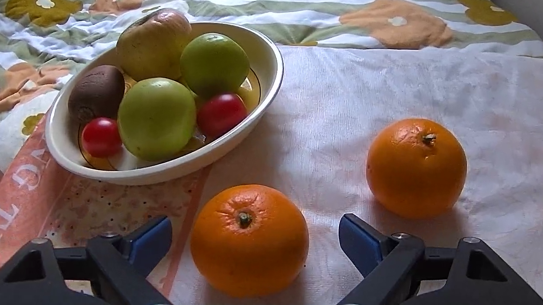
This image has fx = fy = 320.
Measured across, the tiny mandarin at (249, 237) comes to 5.6cm.
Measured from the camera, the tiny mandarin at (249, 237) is 13.6cm away.
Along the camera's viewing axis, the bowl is 25.9cm out.
